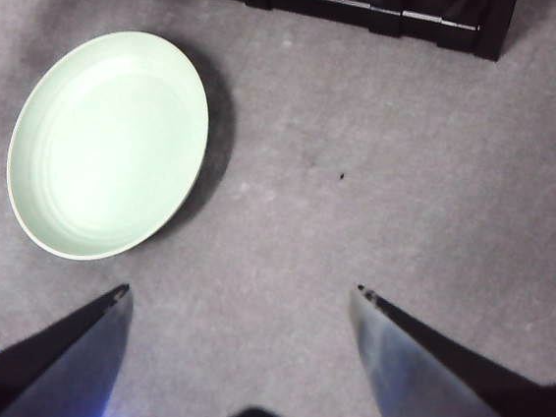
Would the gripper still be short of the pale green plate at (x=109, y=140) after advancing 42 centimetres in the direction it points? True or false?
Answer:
False
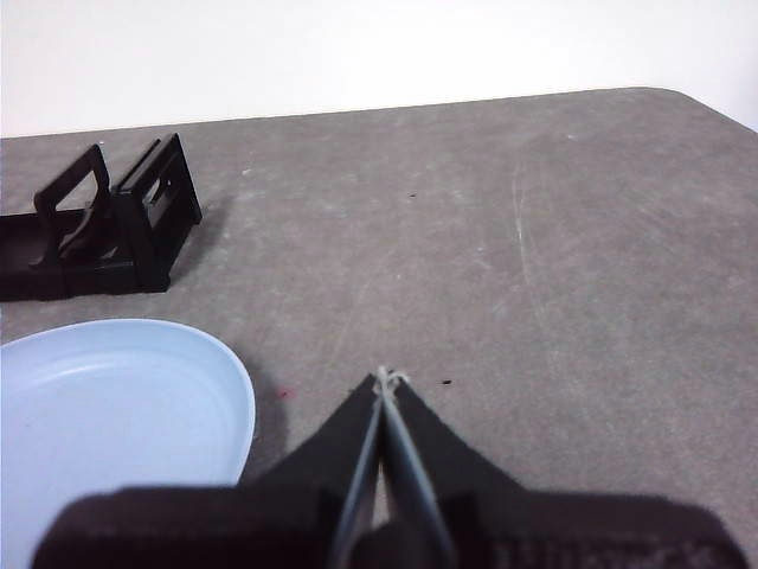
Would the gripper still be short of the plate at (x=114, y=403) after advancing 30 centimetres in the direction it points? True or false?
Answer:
False
